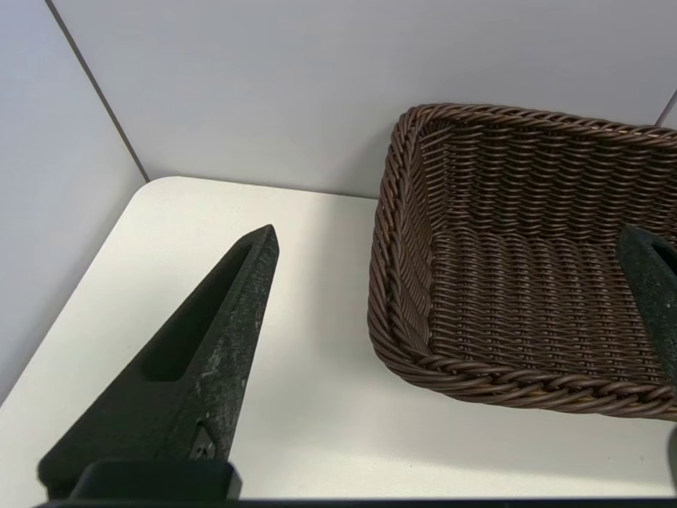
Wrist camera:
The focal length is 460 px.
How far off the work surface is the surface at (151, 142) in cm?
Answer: 3.4
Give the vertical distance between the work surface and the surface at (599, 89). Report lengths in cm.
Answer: 12.6
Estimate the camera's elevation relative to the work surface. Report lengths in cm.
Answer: 29.8
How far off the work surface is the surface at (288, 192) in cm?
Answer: 0.0
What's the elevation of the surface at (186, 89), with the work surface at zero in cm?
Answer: 9.0
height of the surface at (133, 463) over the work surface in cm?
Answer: 23.4
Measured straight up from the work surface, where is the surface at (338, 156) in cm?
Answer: 4.1
